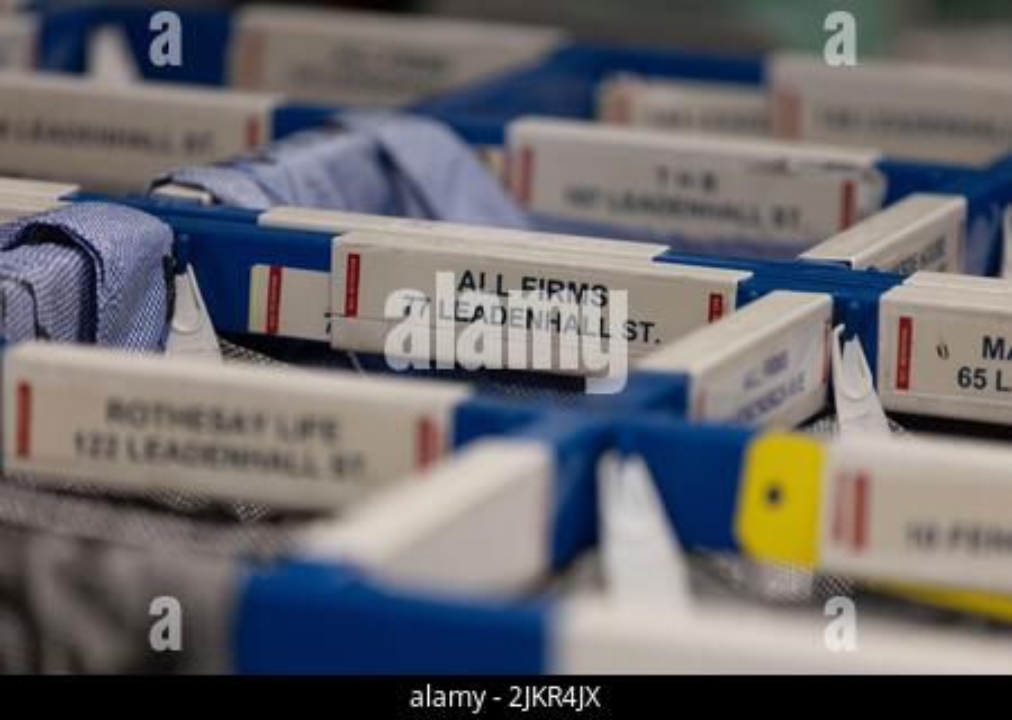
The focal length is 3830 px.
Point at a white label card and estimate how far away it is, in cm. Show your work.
Pixel: (498, 273)
Endpoints: (331, 286), (732, 304)
Span in the image = √((732 - 331)² + (304 - 286)²) = 401 px
True span ≈ 19.4 cm
Distance = focal length · true span / span in the image = 3830 · 19.4 / 401 = 185.3 cm
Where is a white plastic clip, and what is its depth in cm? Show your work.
Pixel: (639, 536)
Endpoints: (610, 453), (666, 606)
Span in the image = √((666 - 610)² + (606 - 453)²) = 163 px
True span ≈ 6.5 cm
Distance = focal length · true span / span in the image = 3830 · 6.5 / 163 = 152.7 cm
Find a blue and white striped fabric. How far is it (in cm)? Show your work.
Pixel: (363, 174)
Endpoints: (160, 178), (493, 178)
Span in the image = 493 - 160 = 333 px
True span ≈ 18.7 cm
Distance = focal length · true span / span in the image = 3830 · 18.7 / 333 = 215.1 cm
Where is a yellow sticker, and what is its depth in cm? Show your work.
Pixel: (781, 498)
Endpoints: (776, 561), (783, 433)
Span in the image = √((783 - 776)² + (561 - 433)²) = 128 px
True span ≈ 5.1 cm
Distance = focal length · true span / span in the image = 3830 · 5.1 / 128 = 152.6 cm
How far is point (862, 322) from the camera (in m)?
1.82
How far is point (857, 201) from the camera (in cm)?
221.9
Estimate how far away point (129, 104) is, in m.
2.33
